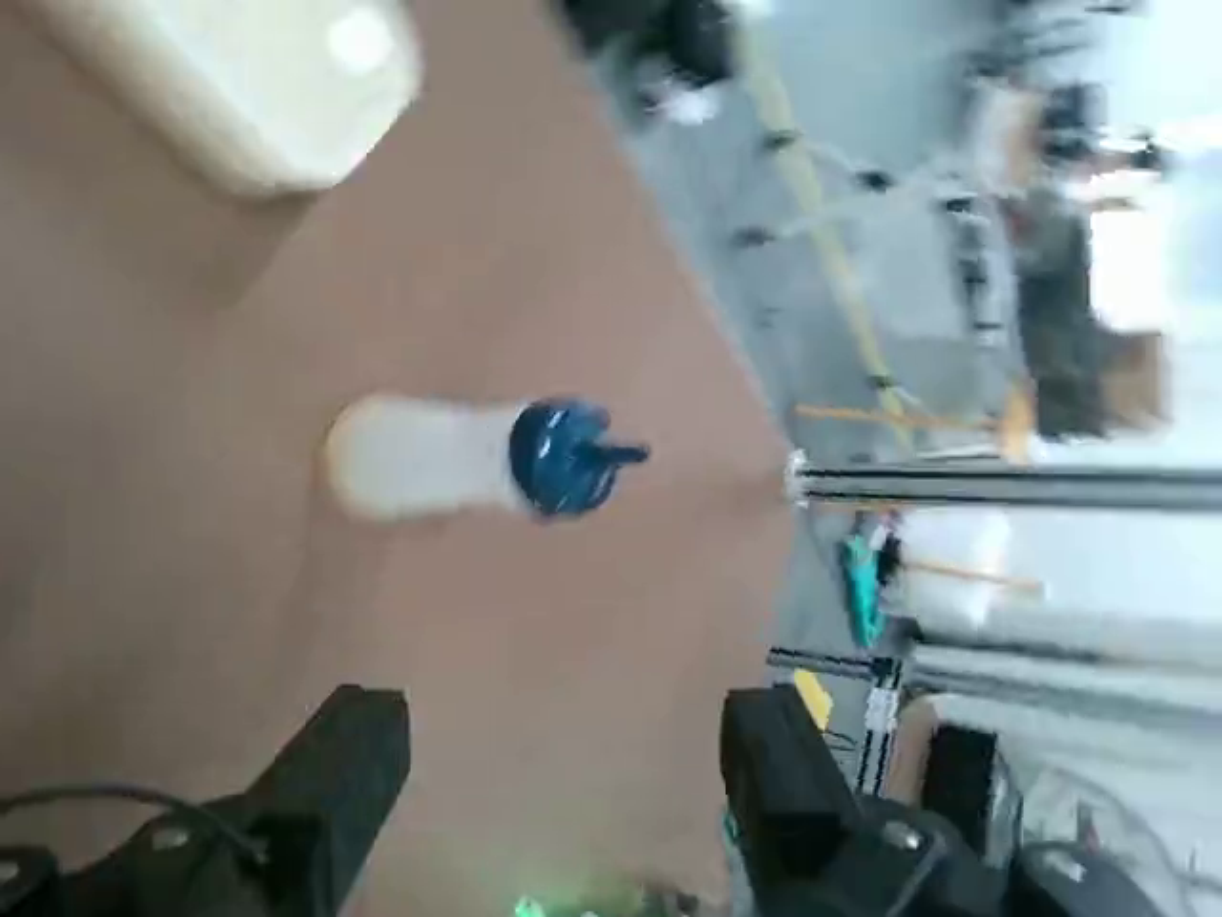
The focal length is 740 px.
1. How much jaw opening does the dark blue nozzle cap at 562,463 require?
The dark blue nozzle cap at 562,463: about 6.0 centimetres.
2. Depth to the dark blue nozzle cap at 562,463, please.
Approximately 34.8 centimetres.
